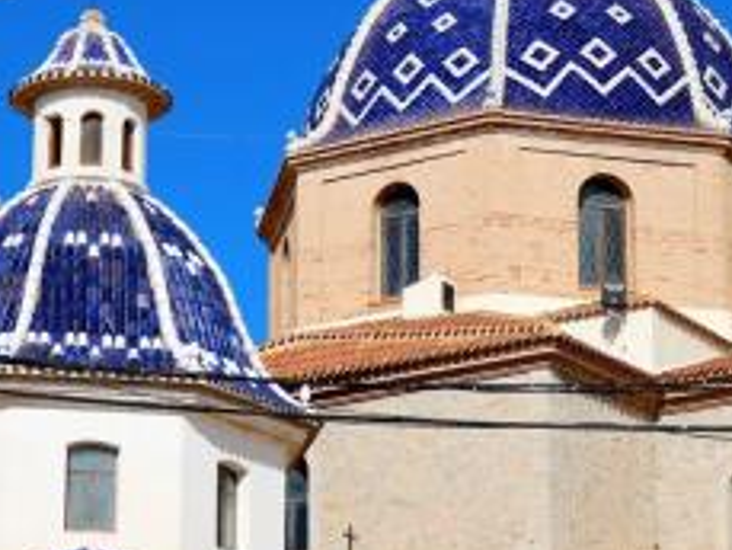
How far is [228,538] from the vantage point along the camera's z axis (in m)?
22.3

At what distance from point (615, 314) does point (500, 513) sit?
3178 mm

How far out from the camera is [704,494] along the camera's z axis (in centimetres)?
2712

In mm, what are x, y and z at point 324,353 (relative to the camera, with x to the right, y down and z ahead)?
(-460, 867, 28317)

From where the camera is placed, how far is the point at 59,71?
79.4 feet

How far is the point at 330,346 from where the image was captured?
28.6 meters

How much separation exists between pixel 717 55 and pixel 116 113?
966cm

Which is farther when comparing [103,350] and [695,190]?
[695,190]

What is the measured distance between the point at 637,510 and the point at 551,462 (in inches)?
63.1

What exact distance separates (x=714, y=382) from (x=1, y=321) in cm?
858

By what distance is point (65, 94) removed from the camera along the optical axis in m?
24.1

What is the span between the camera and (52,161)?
78.7 feet

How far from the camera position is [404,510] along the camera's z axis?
26.4 metres

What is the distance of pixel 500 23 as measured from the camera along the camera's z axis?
100 ft

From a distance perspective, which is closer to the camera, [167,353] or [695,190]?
[167,353]

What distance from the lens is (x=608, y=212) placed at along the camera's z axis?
29.7 metres

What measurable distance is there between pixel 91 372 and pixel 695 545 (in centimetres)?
824

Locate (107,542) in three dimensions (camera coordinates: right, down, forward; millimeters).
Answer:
(-2182, 2249, 21476)

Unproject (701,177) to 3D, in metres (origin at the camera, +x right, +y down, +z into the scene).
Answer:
(3.86, -1.12, 29.60)

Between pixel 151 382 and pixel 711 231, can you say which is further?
pixel 711 231

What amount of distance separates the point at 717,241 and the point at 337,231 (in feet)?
14.6
